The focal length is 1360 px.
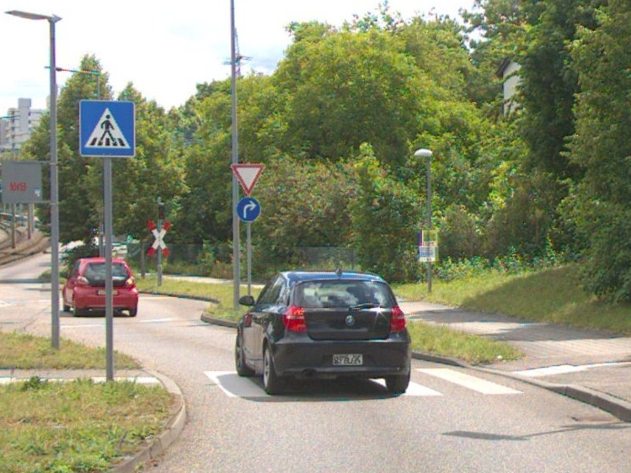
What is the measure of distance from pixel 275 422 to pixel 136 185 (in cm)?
4223

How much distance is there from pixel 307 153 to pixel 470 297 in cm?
2578

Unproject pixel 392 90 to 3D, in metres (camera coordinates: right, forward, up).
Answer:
(3.40, 60.62, 6.20)

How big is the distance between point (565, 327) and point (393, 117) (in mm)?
34576

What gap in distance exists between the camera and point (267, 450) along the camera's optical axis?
11265 mm

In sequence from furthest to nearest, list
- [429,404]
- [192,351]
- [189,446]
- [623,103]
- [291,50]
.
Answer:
[291,50] → [623,103] → [192,351] → [429,404] → [189,446]

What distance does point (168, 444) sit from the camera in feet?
36.8

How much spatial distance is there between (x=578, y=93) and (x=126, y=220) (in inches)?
1044

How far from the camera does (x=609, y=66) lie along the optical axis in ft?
88.6

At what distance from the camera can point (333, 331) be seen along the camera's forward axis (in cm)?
1528

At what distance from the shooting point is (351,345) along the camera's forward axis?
50.1 feet

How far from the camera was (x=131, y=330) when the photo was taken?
1217 inches

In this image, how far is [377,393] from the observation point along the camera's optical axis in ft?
52.8

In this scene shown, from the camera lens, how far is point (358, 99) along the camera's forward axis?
59047mm

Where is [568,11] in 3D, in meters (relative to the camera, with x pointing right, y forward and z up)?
(6.10, 32.63, 5.22)

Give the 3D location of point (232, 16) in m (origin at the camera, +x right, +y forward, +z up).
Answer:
(-2.10, 35.66, 5.40)

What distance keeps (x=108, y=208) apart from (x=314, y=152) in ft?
34.5

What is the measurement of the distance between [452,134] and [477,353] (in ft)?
130

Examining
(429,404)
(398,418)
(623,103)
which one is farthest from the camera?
(623,103)

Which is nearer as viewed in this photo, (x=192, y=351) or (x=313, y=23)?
(x=192, y=351)

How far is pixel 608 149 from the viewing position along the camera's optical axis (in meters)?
26.6

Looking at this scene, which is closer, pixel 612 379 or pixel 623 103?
pixel 612 379
